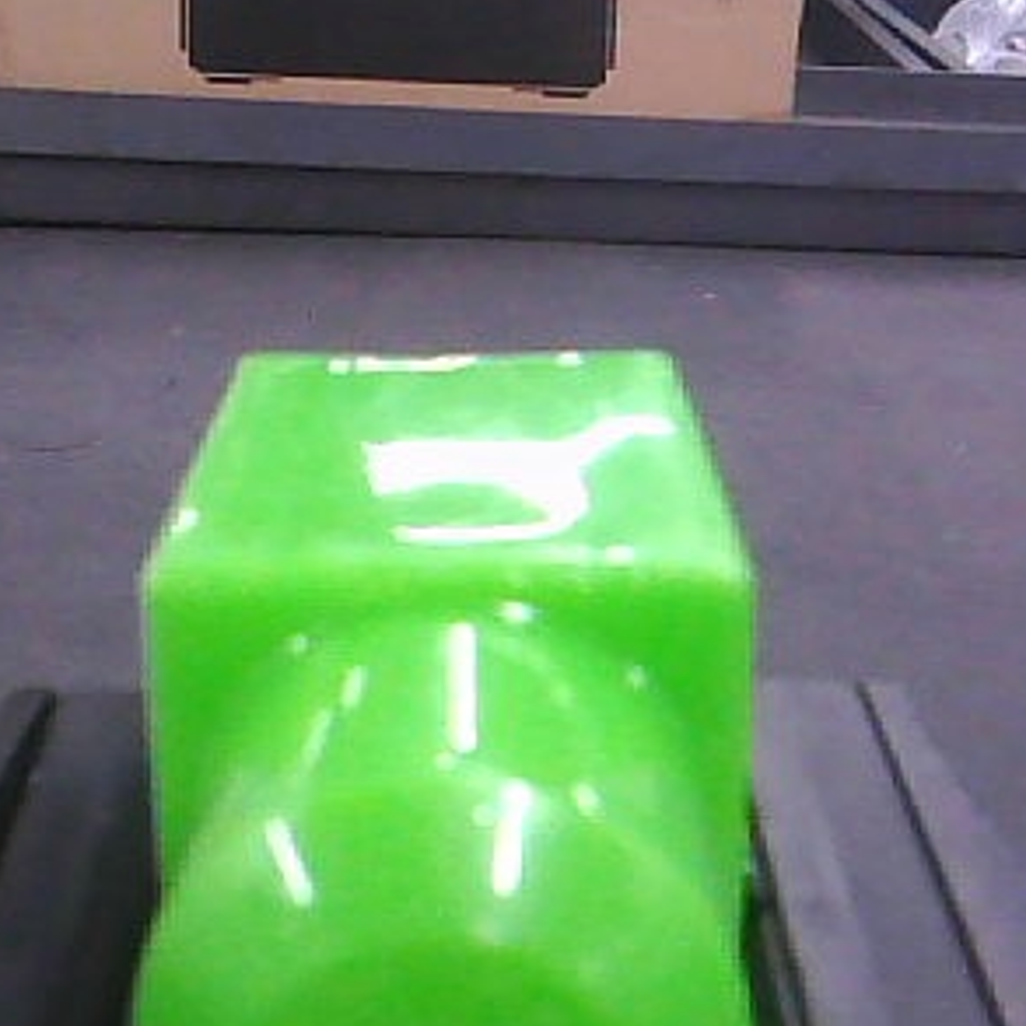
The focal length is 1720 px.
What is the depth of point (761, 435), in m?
0.776
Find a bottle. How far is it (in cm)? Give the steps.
Location: (453, 579)
Endpoints: (157, 787), (745, 792)
Apparent size = sqrt((745 - 157)^2 + (792 - 787)^2) = 588 px
True size ≈ 3.0 cm
Distance = focal length * true size / apparent size = 1720 * 3.0 / 588 = 8.8 cm
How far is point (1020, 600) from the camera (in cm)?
66.0
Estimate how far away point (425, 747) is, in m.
0.081
